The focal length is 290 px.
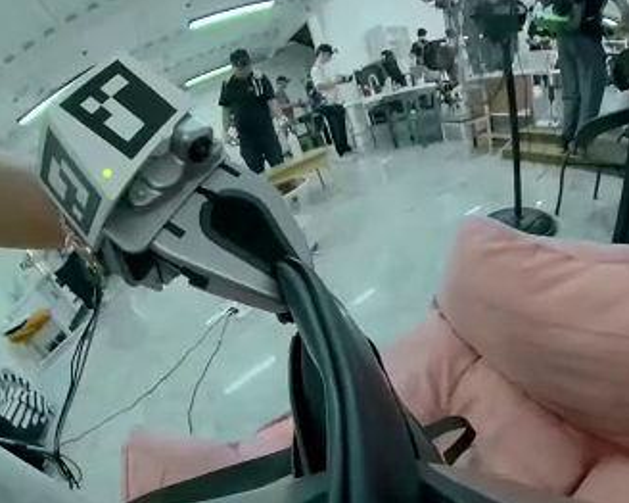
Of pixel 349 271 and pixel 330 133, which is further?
pixel 330 133

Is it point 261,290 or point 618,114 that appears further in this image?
point 618,114

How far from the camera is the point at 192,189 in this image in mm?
204

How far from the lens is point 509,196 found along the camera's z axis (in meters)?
1.70

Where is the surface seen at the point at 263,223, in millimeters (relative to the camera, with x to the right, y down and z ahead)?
(-38, -21, 227)

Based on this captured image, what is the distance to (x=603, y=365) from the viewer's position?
0.17 m

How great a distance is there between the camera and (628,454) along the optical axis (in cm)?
13.7

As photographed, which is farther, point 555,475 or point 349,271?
point 349,271

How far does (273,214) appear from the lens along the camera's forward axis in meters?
0.23

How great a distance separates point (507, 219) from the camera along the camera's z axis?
1.38m

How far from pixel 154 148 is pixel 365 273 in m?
1.45

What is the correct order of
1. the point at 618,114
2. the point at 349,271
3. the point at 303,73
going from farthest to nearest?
the point at 303,73 > the point at 349,271 > the point at 618,114

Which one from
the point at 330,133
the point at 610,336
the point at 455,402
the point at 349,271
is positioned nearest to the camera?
the point at 610,336

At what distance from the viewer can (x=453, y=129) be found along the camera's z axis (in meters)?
3.43

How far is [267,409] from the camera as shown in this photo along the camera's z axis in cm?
104.6

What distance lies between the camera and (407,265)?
4.809 ft

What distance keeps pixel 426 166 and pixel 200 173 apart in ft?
9.92

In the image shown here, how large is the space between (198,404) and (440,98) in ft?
13.95

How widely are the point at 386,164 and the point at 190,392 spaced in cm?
307.2

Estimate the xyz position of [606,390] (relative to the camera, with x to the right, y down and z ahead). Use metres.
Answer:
(0.278, 0.123, 0.167)

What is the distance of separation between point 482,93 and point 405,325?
2.63 metres

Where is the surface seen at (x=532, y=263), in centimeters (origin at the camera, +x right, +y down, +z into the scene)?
(24.9, 0.4, 27.9)

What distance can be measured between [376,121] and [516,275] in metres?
4.87
